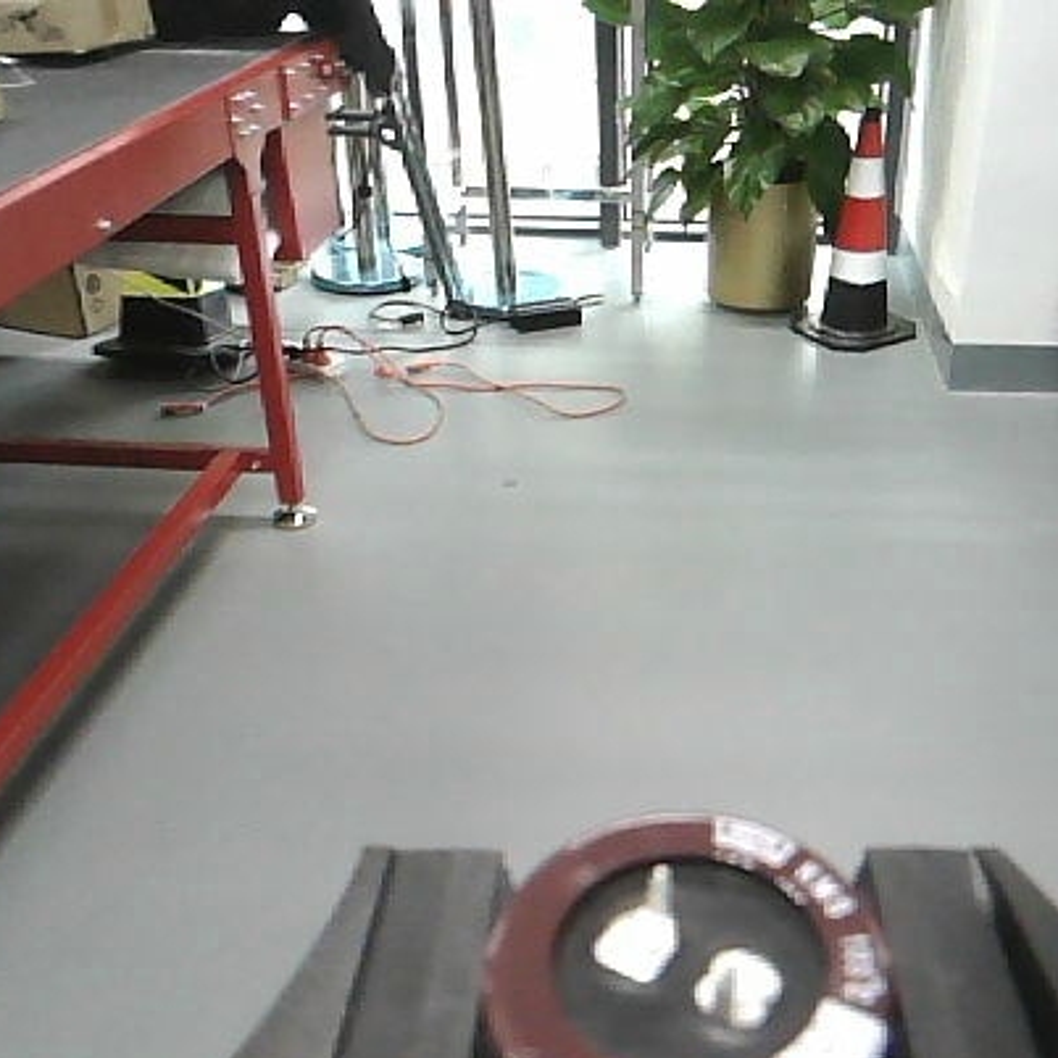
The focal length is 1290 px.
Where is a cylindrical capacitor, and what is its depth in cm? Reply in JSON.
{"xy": [685, 985], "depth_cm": 9.4}
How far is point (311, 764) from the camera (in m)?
1.831
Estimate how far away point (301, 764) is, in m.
1.832
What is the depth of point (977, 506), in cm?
262.1
